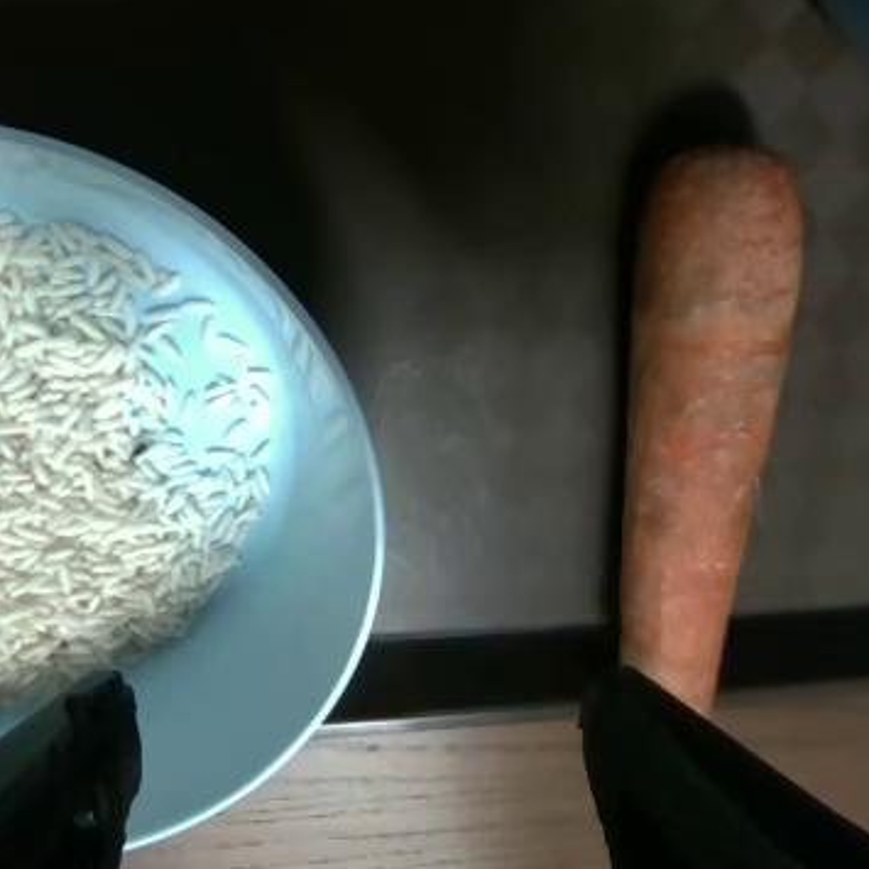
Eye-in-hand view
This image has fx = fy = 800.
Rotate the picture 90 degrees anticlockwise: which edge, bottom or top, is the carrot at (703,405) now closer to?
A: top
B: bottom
A
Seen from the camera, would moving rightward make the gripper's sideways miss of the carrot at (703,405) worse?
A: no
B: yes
A
